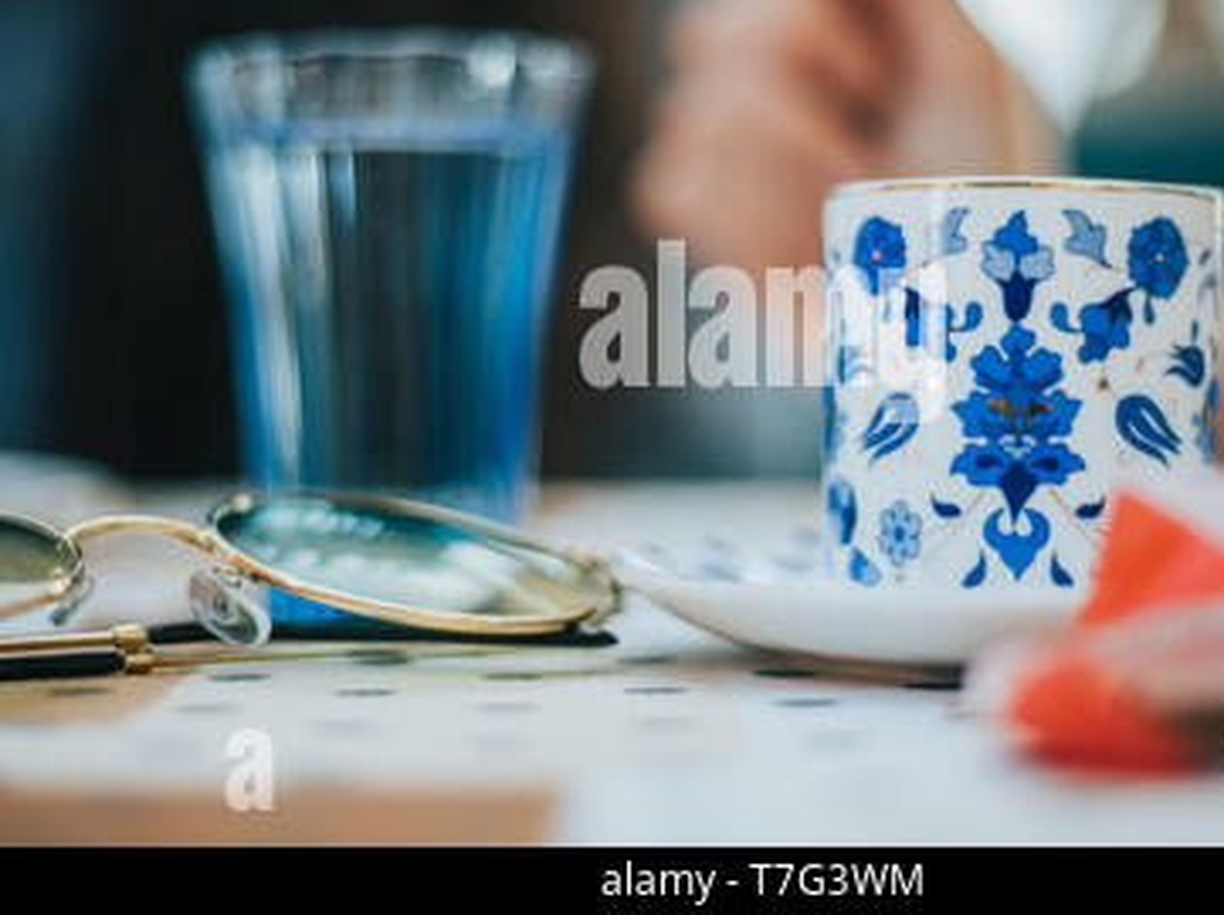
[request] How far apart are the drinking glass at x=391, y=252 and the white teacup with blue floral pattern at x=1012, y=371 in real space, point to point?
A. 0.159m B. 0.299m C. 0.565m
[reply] A
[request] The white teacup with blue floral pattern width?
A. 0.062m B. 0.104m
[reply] A
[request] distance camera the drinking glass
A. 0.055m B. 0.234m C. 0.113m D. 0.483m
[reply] D
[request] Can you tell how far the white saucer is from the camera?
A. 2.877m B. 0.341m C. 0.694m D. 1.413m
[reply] B
